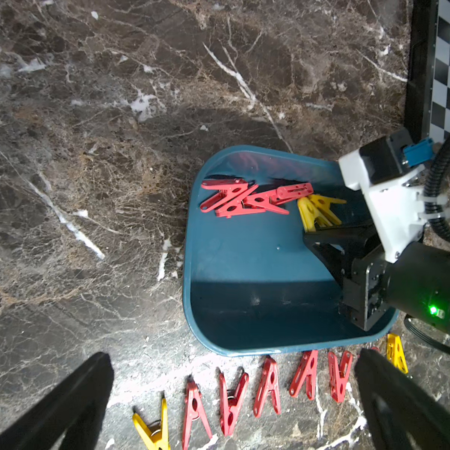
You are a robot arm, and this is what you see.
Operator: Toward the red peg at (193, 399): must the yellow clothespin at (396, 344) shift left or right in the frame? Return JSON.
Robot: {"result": "left"}
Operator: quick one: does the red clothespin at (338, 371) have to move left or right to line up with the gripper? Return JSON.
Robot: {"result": "left"}
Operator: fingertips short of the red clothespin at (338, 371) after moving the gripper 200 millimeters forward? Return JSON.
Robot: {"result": false}
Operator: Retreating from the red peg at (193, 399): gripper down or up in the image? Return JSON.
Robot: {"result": "up"}
